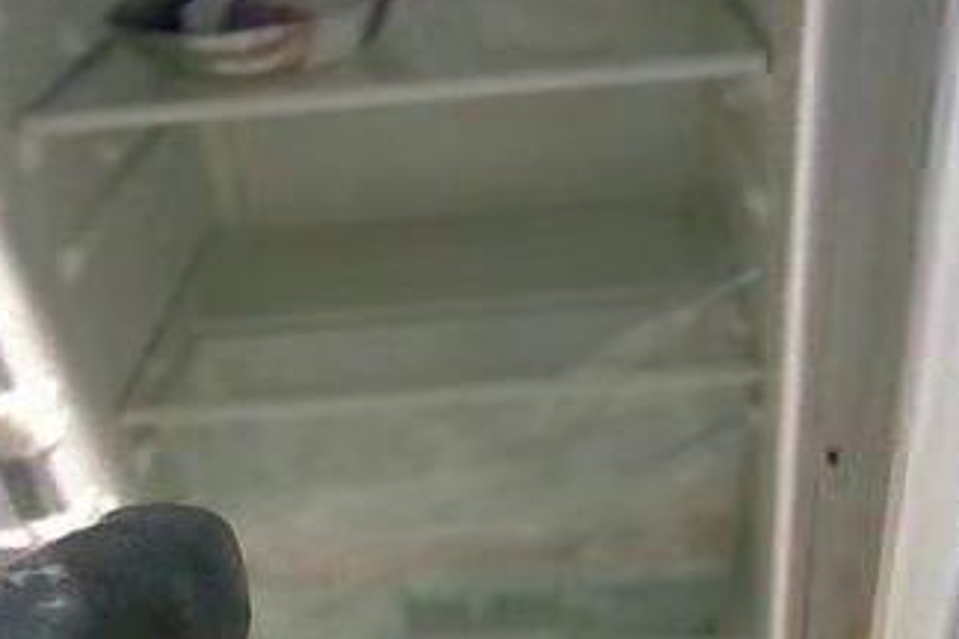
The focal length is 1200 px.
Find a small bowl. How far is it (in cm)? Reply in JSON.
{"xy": [288, 10], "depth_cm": 61.2}
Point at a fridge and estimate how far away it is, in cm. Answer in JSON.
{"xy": [809, 137], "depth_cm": 51.8}
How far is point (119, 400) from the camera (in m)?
0.719
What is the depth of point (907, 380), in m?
0.528
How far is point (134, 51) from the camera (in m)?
0.646
